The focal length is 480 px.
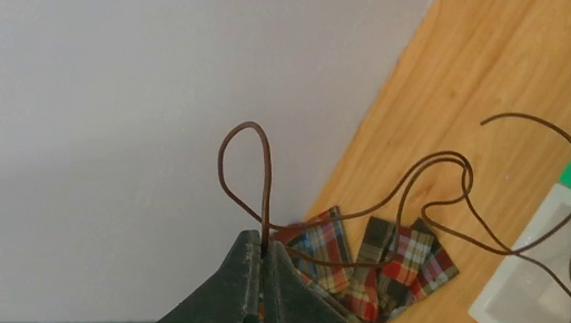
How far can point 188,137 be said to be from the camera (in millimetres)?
514

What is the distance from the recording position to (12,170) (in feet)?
1.440

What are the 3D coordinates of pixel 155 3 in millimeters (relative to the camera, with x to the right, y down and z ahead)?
(-117, -141, 434)

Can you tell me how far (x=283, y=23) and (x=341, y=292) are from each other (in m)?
0.310

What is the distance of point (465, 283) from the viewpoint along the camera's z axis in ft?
1.536

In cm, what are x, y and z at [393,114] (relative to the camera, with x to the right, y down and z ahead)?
(12.9, -5.6, 58.7)

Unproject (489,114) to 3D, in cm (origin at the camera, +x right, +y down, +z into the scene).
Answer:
(20.5, -4.7, 49.6)

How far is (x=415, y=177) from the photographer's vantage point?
541 mm

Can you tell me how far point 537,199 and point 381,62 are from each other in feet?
0.801

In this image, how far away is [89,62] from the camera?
0.429 m

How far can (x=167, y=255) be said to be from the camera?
576mm

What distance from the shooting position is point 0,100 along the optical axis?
1.335 ft

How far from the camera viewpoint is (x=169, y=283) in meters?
0.599

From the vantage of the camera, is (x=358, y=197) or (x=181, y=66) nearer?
(x=181, y=66)

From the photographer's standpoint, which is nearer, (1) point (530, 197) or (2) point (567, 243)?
(2) point (567, 243)

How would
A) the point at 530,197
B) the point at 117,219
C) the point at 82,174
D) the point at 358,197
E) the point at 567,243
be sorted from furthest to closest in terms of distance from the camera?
the point at 358,197 > the point at 117,219 > the point at 82,174 > the point at 530,197 > the point at 567,243

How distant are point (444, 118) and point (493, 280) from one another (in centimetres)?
21.3

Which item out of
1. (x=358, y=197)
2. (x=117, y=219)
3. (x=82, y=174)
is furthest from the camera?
(x=358, y=197)

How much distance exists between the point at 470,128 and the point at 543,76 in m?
0.081

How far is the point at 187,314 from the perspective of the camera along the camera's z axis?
3.23 inches

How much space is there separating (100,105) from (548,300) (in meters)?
0.435

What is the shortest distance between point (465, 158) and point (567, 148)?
9.5cm

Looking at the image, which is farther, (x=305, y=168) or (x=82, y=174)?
(x=305, y=168)
